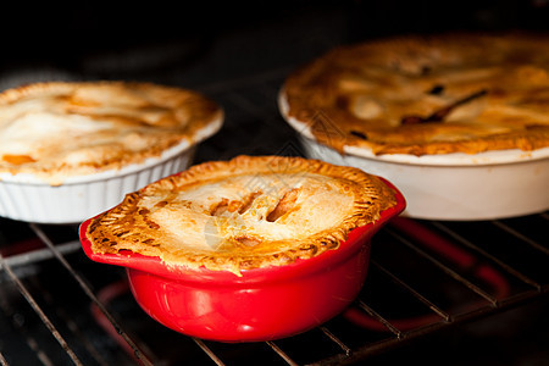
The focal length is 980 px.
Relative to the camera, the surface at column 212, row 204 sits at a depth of 0.490 m.
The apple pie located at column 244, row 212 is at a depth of 0.485 m.
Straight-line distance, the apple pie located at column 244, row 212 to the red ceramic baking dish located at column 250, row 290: 0.056 m.
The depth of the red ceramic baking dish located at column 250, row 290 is 0.441 m.
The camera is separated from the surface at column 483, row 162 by 0.522 m.
